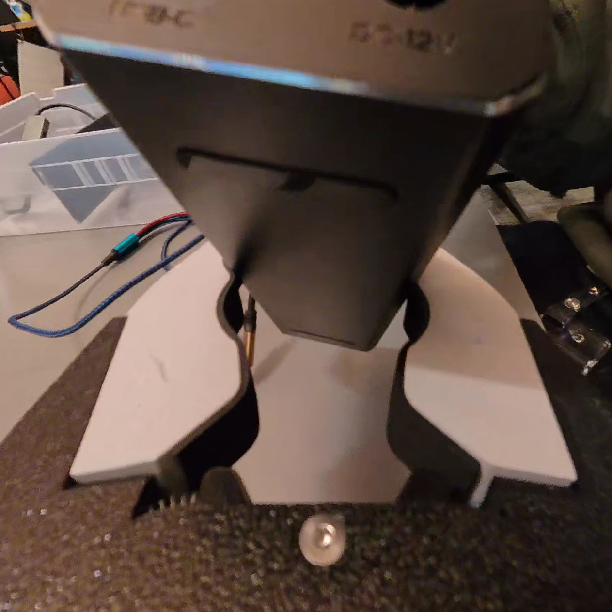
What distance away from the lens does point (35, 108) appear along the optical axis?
52.4cm

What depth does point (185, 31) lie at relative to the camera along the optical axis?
37 millimetres

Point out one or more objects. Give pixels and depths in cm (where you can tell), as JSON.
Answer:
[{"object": "blue braided cable", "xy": [127, 287]}, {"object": "clear plastic bin", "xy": [27, 188]}, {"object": "hub", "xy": [314, 218], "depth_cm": 6.3}]

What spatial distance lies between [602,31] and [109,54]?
270 mm

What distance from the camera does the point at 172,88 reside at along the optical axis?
41 mm

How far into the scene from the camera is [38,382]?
10.95 inches

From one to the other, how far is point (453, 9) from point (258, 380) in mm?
222

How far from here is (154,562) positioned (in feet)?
0.167

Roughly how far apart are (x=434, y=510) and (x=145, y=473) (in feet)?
0.142

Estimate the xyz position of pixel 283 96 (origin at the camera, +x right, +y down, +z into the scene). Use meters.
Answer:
(-0.002, -0.022, 0.038)

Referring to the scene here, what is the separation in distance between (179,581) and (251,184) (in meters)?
0.051

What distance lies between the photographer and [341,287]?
91 millimetres

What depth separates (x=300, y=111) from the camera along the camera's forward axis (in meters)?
0.040

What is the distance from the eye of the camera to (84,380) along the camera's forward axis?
0.257 ft

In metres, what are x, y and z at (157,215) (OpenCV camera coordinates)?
(-0.152, -0.096, 0.405)
